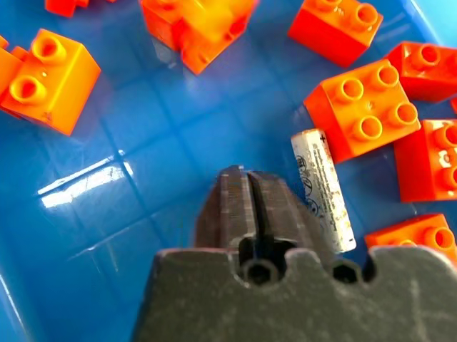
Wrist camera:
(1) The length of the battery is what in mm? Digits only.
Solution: 48
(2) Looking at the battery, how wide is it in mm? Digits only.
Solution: 14
